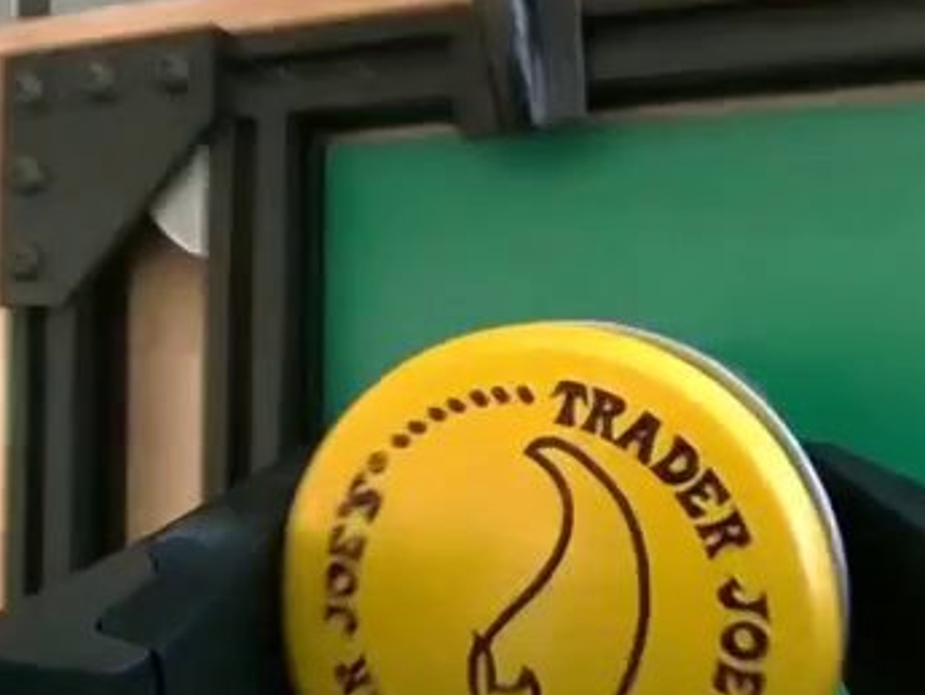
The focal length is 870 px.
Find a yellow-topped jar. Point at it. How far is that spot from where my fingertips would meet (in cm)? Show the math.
Where the fingertips would meet: pixel (554, 488), depth ≈ 11.0 cm
Yellow-topped jar: pixel (564, 556), depth ≈ 6.9 cm
Ahead = object depth - fingertip depth = 6.9 - 11.0 = -4.1 cm
Right of the fingertips ≈ -0.3 cm
Down from the fingertips ≈ -0.2 cm
Total distance = √(ahead² + right² + down²) = √((-4.1)² + (-0.3)² + (-0.2)²) = 4.1 cm
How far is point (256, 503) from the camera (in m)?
0.087
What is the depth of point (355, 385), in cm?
19.4
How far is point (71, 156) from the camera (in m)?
0.194
